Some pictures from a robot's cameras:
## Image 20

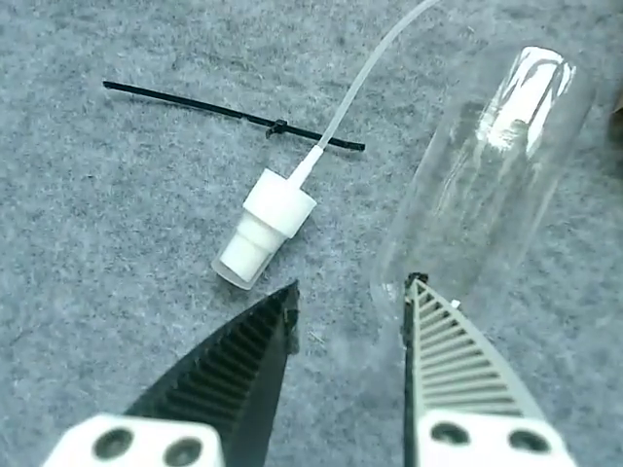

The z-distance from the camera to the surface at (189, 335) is 171 millimeters.
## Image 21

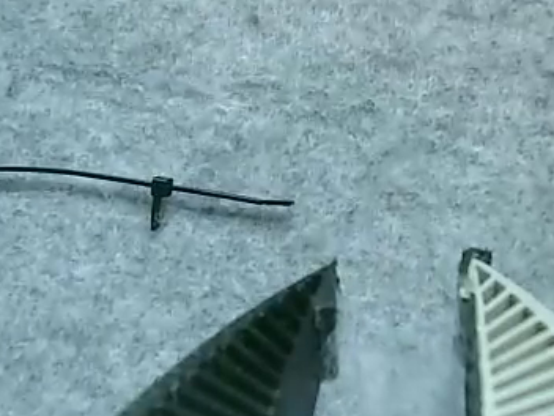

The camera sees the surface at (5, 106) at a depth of 206 millimeters.
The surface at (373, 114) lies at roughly 182 millimeters from the camera.
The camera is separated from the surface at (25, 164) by 201 millimeters.
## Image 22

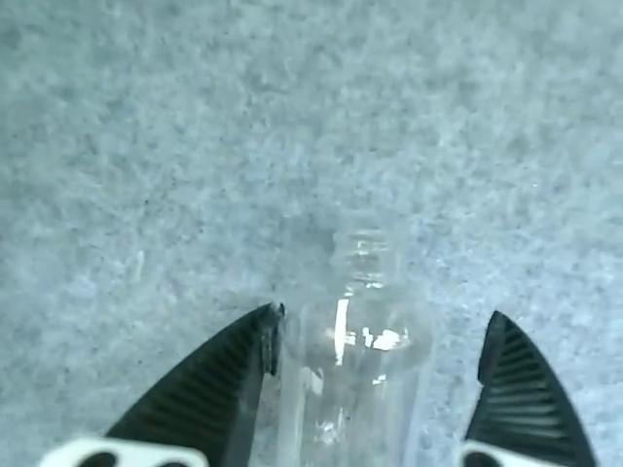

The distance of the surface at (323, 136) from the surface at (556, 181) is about 69 millimeters.
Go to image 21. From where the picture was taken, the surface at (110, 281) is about 190 millimeters away.
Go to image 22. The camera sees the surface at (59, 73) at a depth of 119 millimeters.
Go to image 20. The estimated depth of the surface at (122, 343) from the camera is 173 millimeters.
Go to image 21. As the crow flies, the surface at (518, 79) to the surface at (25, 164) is 133 millimeters.
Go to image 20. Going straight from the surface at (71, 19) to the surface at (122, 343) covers 143 millimeters.
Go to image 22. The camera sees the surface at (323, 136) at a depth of 124 millimeters.
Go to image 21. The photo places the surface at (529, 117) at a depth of 173 millimeters.
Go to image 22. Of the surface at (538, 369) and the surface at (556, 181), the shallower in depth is the surface at (538, 369).
